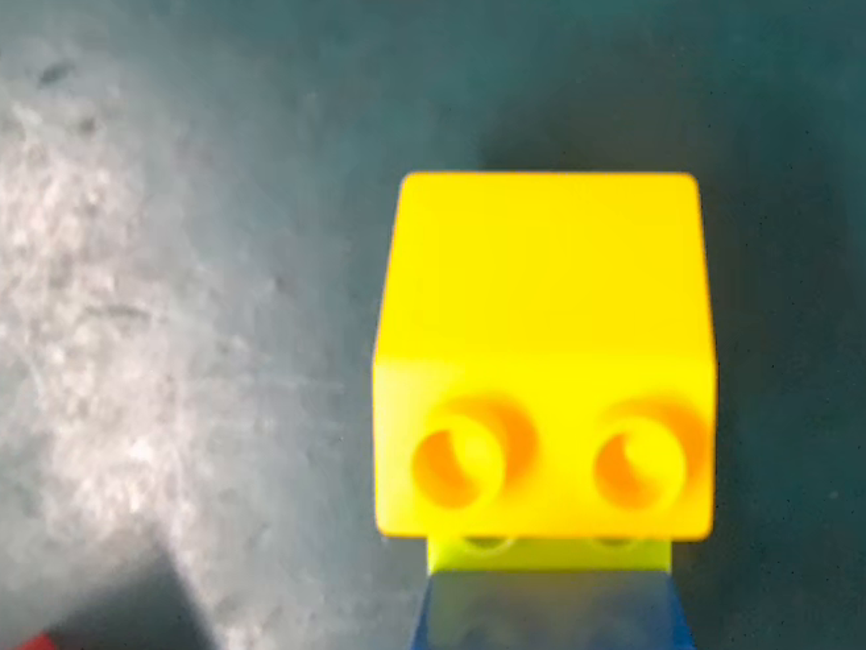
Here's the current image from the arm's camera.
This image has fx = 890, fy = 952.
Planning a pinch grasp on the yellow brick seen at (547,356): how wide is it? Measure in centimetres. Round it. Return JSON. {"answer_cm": 3}
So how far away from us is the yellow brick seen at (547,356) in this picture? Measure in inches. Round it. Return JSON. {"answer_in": 4}
